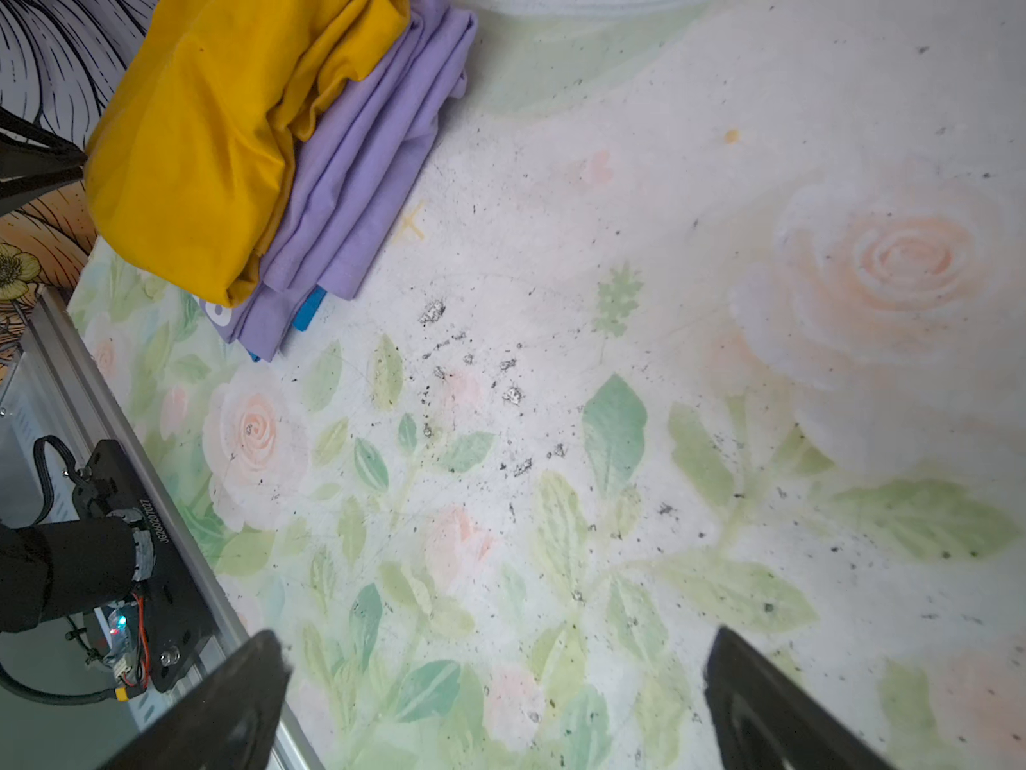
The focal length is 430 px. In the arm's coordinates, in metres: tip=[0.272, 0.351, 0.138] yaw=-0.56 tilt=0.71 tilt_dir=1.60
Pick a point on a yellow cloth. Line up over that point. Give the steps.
Yellow cloth: at (238, 70)
Going straight down, the gripper lands at: (601, 543)
Error right in the picture ≈ -0.154 m
Error up in the picture ≈ 0.219 m
Picture right, in the arm's axes = (cos(yaw), sin(yaw)) = (cos(-0.56), sin(-0.56)) = (0.847, -0.531)
Picture up, in the arm's axes = (-sin(yaw), cos(yaw)) = (0.531, 0.847)
Move = error right * picture right + error up * picture up = -0.154 * (0.847, -0.531) + 0.219 * (0.531, 0.847) = (-0.014, 0.267) m
New position = tip + move = (0.272, 0.351) + (-0.014, 0.267) = (0.258, 0.618) m
Length of the move = sqrt((-0.014)^2 + 0.267^2) = 0.267 m
Lined up already (within 0.02 m)? 0.267 >= 0.02, so no
